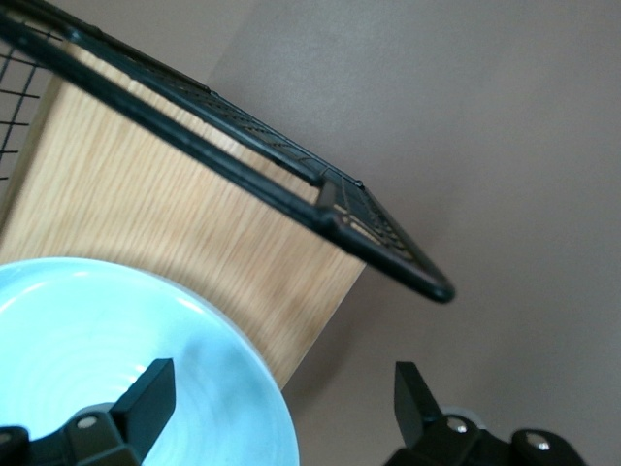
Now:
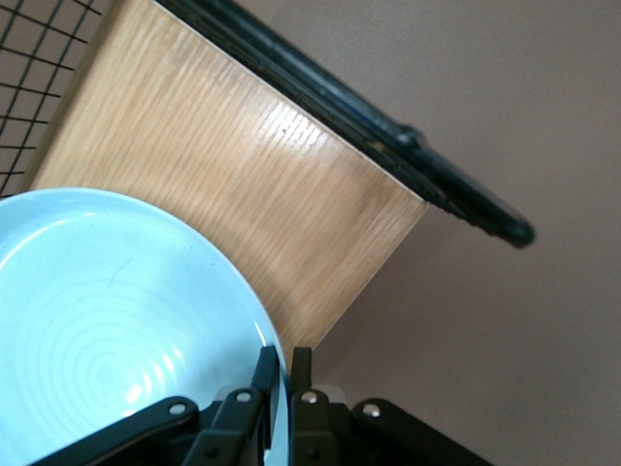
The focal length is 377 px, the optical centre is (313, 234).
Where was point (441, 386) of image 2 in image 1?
[430, 385]
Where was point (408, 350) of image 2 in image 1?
[395, 353]
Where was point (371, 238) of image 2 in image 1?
[335, 265]
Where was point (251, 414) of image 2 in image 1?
on the gripper
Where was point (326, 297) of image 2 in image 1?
[298, 325]
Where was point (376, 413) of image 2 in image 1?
on the gripper
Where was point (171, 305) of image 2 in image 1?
[147, 347]
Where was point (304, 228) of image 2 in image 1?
[270, 261]
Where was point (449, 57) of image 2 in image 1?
[408, 66]
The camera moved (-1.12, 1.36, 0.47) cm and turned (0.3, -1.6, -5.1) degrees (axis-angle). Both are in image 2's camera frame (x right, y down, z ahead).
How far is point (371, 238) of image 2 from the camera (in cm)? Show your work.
Same point in image 1: (335, 265)
Lens distortion: small
With the camera's turn undone = (335, 265) rotated by (-0.3, 1.6, 5.1) degrees = (343, 269)
Disparity in y = 269 - 238 = 31 px
Pixels from centre = 269 - 234 = 35 px
Depth = (focal length · move down - pixels from centre · move ahead) / disparity = (377 · 1.36 - 35 · 0.47) / 31 = (512.72 - 16.45) / 31 = 496.27 / 31 = 16.0 cm
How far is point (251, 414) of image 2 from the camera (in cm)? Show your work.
Same point in image 1: it moves with the camera, so can't triangulate
Depth by eye ≈ 11.0 cm
